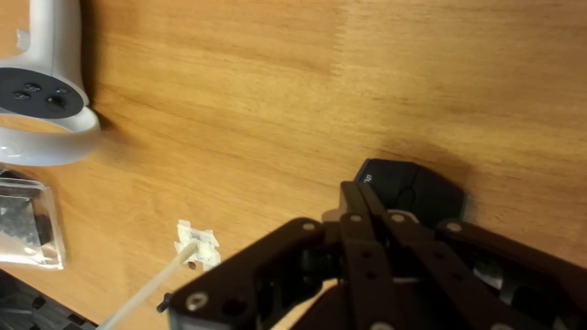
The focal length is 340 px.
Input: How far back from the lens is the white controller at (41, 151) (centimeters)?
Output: about 22 cm
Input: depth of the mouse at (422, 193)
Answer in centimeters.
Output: about 17 cm
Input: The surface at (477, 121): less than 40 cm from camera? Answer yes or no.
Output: yes
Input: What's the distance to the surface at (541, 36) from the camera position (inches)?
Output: about 6 in
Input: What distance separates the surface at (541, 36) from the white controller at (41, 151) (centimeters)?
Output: about 29 cm
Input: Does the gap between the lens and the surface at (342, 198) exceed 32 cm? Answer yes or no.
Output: no
